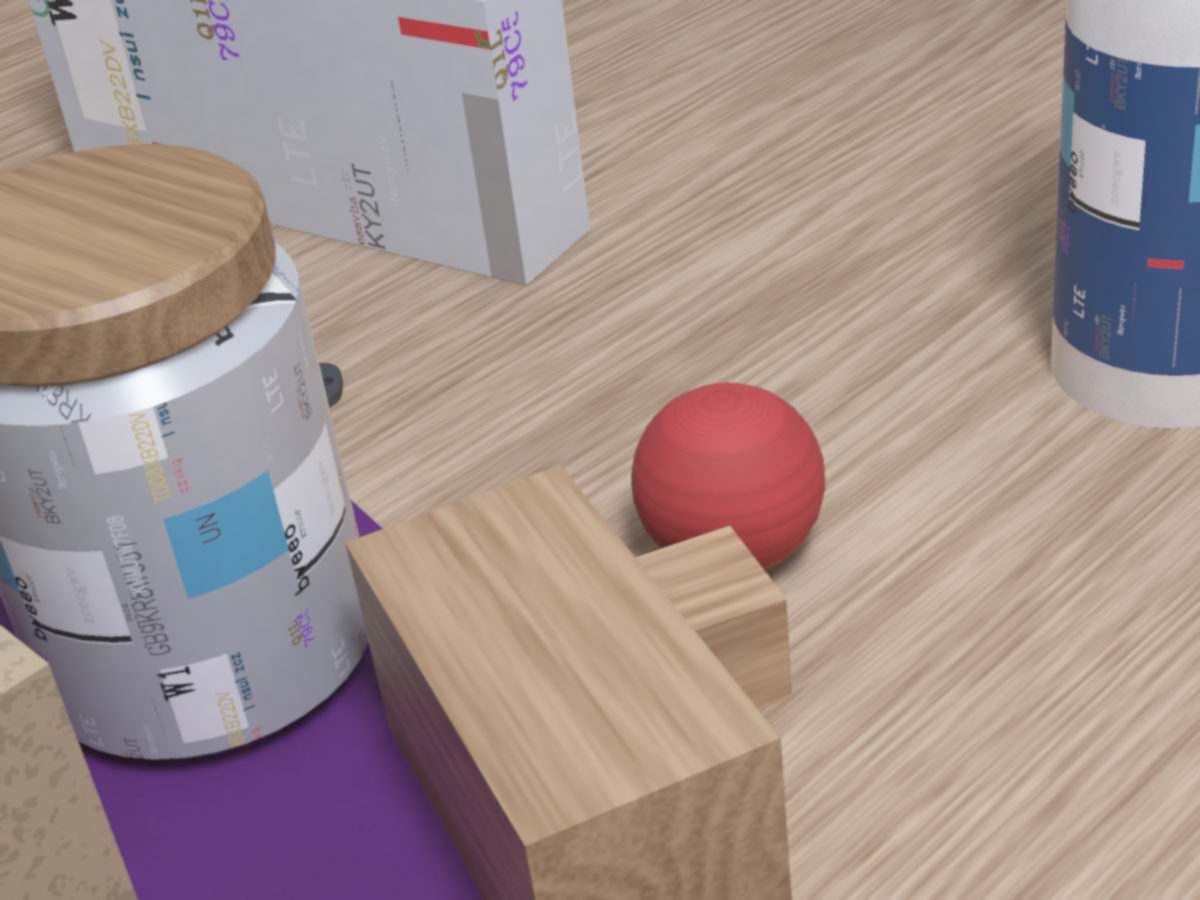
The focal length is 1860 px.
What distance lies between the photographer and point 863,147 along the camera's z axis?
57.6 cm

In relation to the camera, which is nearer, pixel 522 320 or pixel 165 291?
pixel 165 291

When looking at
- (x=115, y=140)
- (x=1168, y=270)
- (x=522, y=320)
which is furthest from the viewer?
(x=115, y=140)

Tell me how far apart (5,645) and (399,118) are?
1.010 feet

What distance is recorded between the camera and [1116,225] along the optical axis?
0.420 metres

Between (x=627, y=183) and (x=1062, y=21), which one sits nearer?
(x=627, y=183)

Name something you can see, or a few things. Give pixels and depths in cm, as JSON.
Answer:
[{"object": "jar", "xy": [167, 455], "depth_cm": 33.9}]

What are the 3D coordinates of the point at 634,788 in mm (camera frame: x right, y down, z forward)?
(6, 54, 300)

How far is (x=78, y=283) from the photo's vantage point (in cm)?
33.0

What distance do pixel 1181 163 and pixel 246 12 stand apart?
0.266m

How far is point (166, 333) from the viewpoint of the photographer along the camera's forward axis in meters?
0.331

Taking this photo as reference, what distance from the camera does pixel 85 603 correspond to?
356mm

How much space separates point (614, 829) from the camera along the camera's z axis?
29.9 cm

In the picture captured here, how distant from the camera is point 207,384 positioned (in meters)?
0.337

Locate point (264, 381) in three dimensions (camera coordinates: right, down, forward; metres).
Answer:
(-0.063, -0.013, 0.348)

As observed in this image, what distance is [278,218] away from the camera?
0.572m

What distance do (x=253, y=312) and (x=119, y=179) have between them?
4.2cm

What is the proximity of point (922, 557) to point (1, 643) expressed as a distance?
233mm
